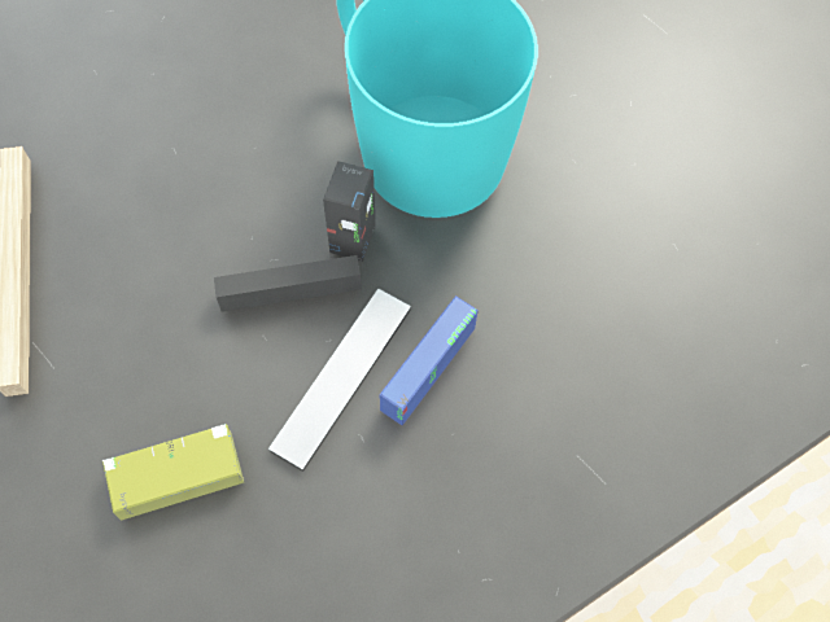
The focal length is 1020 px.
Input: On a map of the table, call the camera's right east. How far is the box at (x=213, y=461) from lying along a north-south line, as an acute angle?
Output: 70°
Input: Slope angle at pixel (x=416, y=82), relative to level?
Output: 84°
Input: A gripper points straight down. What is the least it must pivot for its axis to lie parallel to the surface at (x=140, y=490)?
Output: 90°
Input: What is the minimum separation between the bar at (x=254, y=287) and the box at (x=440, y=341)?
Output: 4.8cm
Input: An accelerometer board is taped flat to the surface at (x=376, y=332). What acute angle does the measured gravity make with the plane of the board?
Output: 90°
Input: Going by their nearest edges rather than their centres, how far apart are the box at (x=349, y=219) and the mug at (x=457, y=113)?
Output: 1.1cm
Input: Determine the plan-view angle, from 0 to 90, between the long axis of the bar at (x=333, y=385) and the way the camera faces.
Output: 29°
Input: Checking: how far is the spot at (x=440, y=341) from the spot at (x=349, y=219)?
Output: 7.5cm
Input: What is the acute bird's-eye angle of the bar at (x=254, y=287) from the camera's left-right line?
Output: 10°
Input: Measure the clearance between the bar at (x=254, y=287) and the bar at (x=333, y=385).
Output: 0.9cm
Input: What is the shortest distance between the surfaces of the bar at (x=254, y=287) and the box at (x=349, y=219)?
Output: 0.5cm
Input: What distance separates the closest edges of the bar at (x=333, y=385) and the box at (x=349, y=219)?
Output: 2.0cm
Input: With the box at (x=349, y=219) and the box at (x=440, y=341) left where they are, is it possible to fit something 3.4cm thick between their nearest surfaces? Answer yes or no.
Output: Yes
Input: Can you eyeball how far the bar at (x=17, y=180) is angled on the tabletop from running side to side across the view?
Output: 82°
